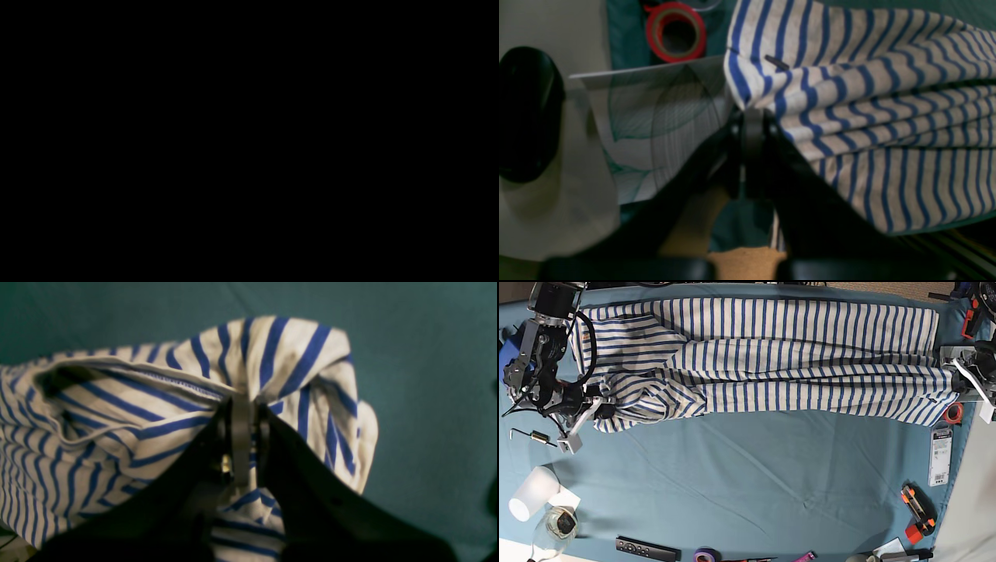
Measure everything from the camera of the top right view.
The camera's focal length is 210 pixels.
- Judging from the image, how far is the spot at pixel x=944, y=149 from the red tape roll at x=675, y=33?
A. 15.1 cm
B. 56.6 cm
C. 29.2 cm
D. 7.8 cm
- C. 29.2 cm
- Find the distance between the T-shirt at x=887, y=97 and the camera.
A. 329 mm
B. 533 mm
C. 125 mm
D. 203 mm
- D. 203 mm
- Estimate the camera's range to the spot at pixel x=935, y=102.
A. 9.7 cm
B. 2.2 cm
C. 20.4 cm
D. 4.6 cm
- C. 20.4 cm
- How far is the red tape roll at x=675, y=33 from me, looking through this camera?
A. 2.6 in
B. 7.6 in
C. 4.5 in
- B. 7.6 in
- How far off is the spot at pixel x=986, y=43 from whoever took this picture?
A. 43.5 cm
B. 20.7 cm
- B. 20.7 cm
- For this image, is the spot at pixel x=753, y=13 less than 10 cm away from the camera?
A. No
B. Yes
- A. No
